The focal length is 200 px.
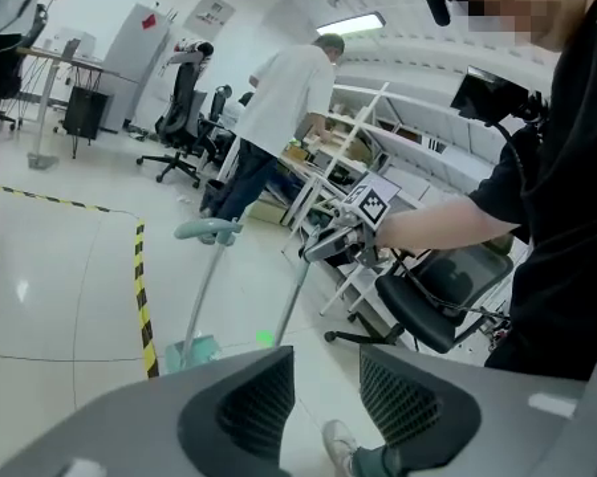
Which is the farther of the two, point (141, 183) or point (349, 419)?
point (141, 183)

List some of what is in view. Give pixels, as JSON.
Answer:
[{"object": "dustpan", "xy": [194, 353]}]

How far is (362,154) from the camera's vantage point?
2213 millimetres

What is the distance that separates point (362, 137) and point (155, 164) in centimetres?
225.1

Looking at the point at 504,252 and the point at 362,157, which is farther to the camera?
the point at 362,157

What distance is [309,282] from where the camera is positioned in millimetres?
1619

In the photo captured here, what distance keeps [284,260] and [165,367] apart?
48.30 inches

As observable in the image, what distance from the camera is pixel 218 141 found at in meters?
2.58

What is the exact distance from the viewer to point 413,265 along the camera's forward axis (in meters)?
1.26

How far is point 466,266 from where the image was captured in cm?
100.8

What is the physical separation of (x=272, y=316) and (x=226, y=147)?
2.49 m

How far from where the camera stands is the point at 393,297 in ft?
2.81

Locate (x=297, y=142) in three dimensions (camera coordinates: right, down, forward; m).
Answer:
(-0.022, -1.070, 2.146)

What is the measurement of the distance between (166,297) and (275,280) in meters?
0.73

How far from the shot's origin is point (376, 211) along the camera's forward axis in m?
0.36

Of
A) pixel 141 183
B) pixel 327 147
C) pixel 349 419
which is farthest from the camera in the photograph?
pixel 327 147

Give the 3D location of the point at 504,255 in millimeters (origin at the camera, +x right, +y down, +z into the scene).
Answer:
(1249, 78, 857)

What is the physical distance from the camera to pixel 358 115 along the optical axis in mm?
1996
